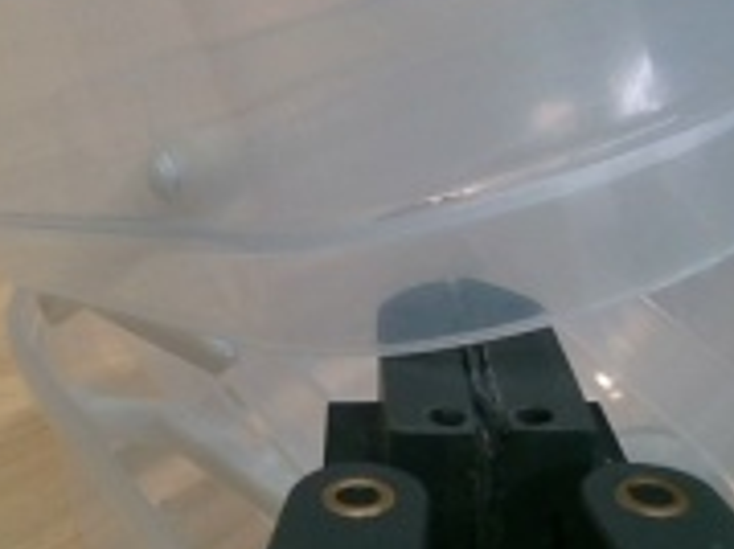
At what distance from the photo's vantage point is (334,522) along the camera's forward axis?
7.0 cm

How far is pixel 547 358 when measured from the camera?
94 mm

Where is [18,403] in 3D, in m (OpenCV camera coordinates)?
(-0.121, 0.045, 0.308)

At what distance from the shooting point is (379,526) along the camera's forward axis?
6.9 cm

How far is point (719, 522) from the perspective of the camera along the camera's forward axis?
0.225 ft

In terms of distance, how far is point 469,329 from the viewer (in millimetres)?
97

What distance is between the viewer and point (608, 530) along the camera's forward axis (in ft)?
0.225

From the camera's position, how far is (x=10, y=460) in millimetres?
293

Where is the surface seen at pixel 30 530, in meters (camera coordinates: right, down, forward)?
(-0.106, 0.081, 0.278)

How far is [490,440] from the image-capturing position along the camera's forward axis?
8.4 cm

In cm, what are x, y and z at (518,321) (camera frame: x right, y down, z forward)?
(1.6, 0.5, 9.7)

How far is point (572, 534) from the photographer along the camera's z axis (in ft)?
0.244
